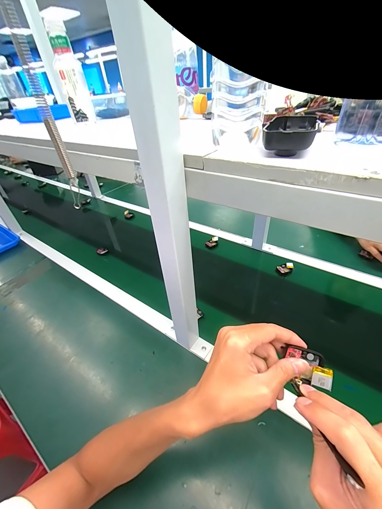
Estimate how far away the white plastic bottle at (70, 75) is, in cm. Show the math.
Endpoints: (50, 18), (87, 122)
Physical span ≈ 27.5 cm
Span in pixels = √((87 - 50)² + (122 - 18)²) = 110 px
Focal length ≈ 220 px
Depth = focal length · physical span / span in pixels = 220 · 27.5 / 110 = 55.0 cm
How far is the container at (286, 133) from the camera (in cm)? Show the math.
Endpoints: (262, 131), (317, 131)
Physical span ≈ 6.8 cm
Span in pixels = 317 - 262 = 55 px
Depth = focal length · physical span / span in pixels = 220 · 6.8 / 55 = 27.2 cm
